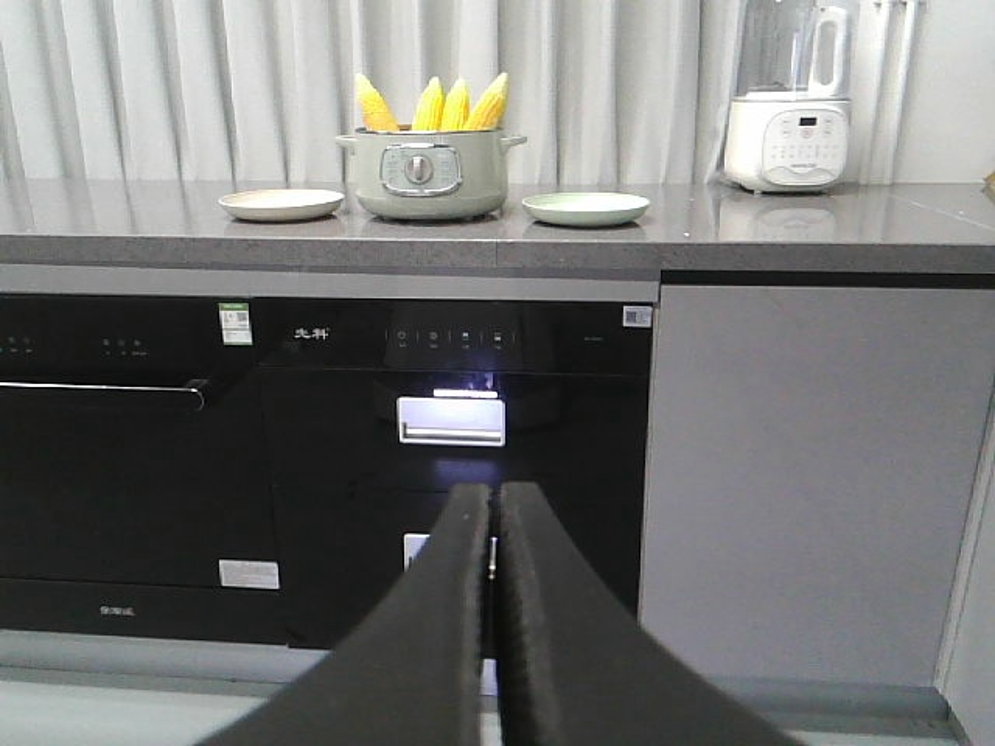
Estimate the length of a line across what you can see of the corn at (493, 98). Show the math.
Actual span: about 9.4 cm
Edges: (478, 130), (506, 74)
Span in pixels = sqrt((506 - 478)^2 + (130 - 74)^2) = 63 px
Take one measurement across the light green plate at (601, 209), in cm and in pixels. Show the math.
Actual span: about 17.6 cm
Edges: (526, 209), (645, 209)
Span in pixels = 645 - 526 = 119 px
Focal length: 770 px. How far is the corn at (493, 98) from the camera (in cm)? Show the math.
Distance from the camera = focal length * actual span / span in pixels = 770 * 9.4 / 63 = 114.9 cm
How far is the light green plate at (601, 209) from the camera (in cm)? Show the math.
Distance from the camera = focal length * actual span / span in pixels = 770 * 17.6 / 119 = 113.9 cm
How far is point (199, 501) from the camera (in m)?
1.25
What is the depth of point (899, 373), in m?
1.07
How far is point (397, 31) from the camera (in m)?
1.59
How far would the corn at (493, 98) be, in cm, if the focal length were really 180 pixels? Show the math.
Distance from the camera = focal length * actual span / span in pixels = 180 * 9.4 / 63 = 26.9 cm
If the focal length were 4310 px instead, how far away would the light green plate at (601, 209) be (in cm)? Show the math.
Distance from the camera = focal length * actual span / span in pixels = 4310 * 17.6 / 119 = 637.4 cm
